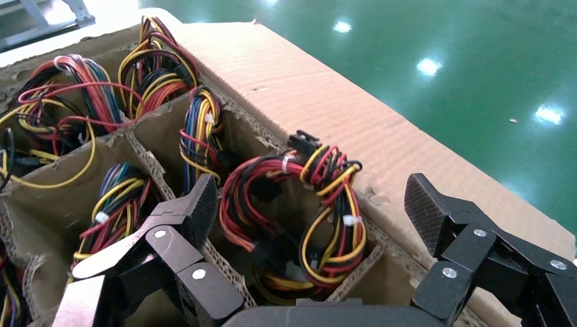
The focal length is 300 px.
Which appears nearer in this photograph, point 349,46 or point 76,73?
point 76,73

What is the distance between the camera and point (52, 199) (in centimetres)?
20.3

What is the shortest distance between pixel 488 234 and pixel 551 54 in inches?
97.63

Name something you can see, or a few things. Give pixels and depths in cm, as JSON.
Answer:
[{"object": "power supply", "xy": [299, 205], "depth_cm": 23.0}]

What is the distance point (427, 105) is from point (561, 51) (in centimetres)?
117.4

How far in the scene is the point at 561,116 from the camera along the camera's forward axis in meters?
1.53

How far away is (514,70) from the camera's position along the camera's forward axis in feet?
5.73

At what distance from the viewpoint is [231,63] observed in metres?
0.26

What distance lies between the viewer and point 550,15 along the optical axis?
216.6cm

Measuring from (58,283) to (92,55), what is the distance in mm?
192

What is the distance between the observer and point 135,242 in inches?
3.81

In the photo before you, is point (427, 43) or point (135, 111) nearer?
point (135, 111)

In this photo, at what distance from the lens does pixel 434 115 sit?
1.49 m

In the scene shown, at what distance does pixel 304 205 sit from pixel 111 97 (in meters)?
0.16

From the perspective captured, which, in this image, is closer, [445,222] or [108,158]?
[445,222]

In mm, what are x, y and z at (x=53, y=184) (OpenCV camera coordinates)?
(-160, 12, 198)

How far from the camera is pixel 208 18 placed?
1897 mm

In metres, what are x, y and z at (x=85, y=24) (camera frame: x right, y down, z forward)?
(-0.712, -0.490, 1.018)
